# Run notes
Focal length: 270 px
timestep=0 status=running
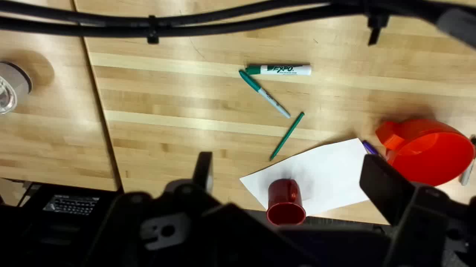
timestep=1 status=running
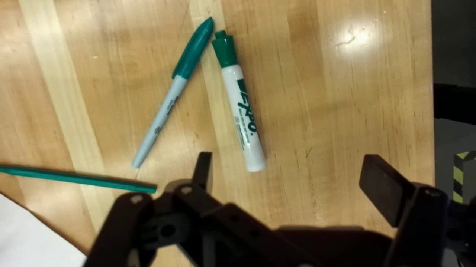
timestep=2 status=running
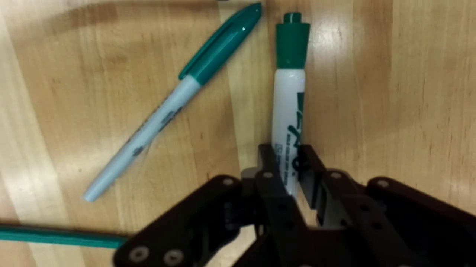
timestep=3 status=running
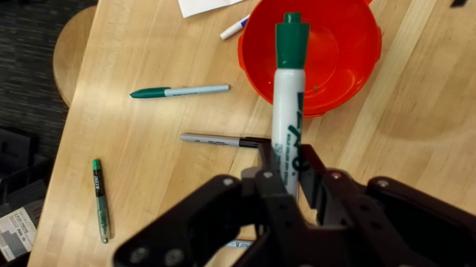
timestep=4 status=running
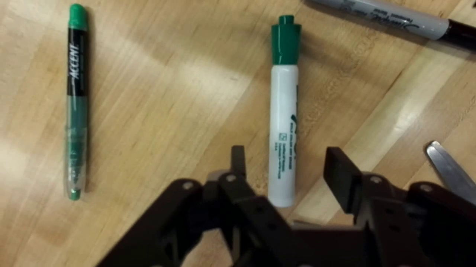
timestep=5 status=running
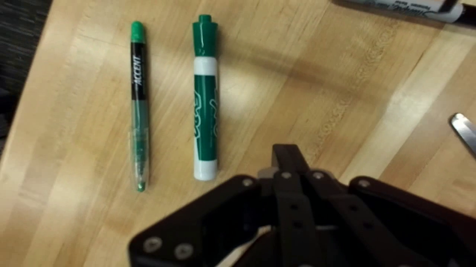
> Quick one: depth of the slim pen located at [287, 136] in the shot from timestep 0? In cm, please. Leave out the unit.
59.5
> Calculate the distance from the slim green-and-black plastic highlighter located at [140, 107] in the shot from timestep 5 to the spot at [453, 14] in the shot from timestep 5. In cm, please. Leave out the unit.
23.5
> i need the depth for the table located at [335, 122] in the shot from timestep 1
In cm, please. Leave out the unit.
25.4
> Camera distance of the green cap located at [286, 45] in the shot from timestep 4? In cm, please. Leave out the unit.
16.4
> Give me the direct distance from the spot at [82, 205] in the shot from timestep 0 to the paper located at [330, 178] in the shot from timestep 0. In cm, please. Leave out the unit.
93.9
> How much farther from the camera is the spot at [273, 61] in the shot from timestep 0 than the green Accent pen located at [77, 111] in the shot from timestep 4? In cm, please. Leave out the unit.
32.2
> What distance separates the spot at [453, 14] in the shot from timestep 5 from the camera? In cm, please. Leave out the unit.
18.6
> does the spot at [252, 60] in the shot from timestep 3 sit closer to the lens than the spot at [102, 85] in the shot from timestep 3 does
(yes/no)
Yes.
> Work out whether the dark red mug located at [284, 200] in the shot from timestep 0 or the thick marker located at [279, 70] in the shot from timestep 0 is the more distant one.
dark red mug
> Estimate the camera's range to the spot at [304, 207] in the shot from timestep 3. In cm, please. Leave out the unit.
38.2
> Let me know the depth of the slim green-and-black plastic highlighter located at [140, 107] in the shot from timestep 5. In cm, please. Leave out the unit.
21.6
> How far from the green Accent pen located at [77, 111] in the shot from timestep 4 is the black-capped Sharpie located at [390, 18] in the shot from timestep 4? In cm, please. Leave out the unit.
20.9
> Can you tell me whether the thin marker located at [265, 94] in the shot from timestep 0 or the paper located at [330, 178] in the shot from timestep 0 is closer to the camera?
thin marker
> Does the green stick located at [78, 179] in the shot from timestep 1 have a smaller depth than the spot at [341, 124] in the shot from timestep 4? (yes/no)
No.
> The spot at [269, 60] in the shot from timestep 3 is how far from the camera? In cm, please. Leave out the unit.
34.5
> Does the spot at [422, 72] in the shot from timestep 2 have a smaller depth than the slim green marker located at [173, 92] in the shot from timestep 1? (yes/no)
Yes.
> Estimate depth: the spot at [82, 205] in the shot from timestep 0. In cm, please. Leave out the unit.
106.5
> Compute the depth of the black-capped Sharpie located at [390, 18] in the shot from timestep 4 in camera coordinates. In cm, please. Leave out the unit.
16.4
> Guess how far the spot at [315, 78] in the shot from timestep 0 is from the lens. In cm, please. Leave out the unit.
52.0
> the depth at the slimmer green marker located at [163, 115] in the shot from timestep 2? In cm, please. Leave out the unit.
15.2
